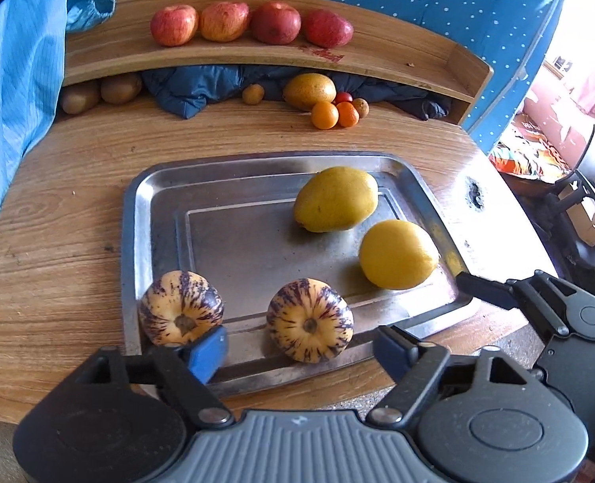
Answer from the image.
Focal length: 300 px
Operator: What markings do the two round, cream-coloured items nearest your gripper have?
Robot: They have dark purple streaks and stripes.
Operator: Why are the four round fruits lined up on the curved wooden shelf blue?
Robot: They aren't blue; they're reddish.
Operator: I need to know: is the surface at x=511, y=153 nearer the camera than the tray near x=154, y=191 is?
Robot: no
Operator: Please verify whether the lens is less than 300 millimeters from the surface at x=342, y=279.
Robot: yes
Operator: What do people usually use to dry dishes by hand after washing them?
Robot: A dish towel
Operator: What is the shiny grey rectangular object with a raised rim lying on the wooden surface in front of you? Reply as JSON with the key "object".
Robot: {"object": "metal tray"}
